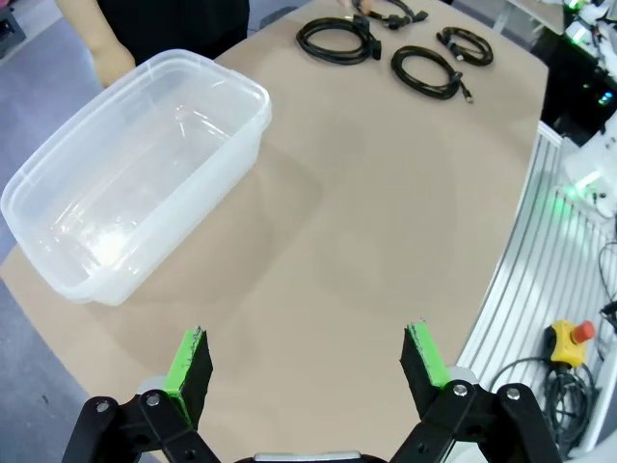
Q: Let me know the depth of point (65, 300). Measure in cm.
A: ~37.8 centimetres.
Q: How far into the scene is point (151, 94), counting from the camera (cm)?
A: ~44.7 centimetres.
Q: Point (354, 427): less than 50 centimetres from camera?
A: Yes.
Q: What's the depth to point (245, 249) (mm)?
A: ~435 millimetres.
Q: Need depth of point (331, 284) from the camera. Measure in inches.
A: ~16.9 inches.
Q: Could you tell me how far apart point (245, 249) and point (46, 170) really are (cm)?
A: ~28.9 centimetres.
